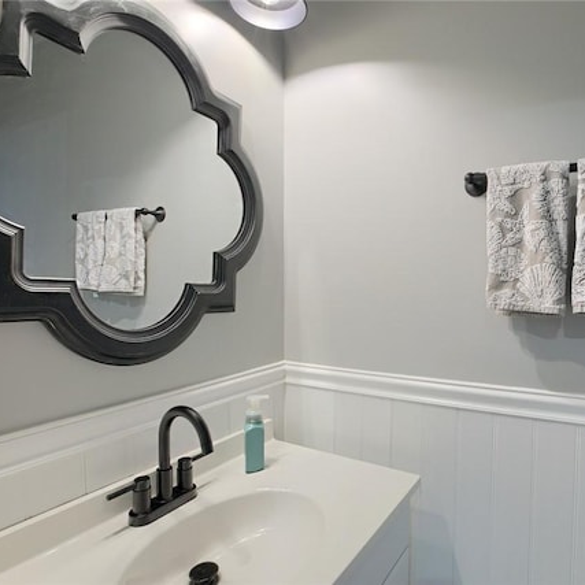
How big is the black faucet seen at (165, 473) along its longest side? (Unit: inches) Roughly 9.4 inches
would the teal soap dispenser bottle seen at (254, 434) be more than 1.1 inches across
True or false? True
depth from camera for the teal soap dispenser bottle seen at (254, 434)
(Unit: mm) Roughly 1078 millimetres
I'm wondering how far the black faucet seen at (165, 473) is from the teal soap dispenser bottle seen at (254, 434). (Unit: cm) Roughly 20.7 centimetres
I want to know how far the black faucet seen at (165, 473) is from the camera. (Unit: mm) Roughly 922 millimetres
